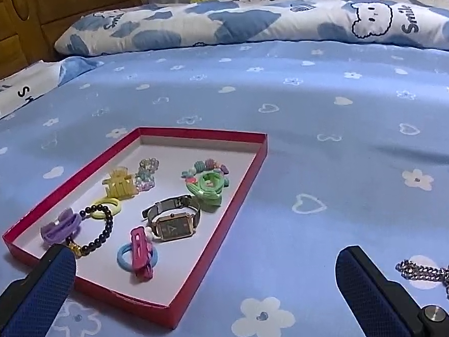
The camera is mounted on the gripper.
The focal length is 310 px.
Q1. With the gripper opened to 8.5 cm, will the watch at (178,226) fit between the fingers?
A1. Yes

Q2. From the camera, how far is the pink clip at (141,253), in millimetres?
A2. Estimated at 265 mm.

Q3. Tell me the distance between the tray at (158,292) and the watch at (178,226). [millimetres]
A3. Roughly 72 mm in a straight line.

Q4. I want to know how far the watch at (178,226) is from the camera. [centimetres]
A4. Roughly 29 cm.

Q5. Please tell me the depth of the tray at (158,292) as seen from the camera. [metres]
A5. I'd estimate 0.24 m.

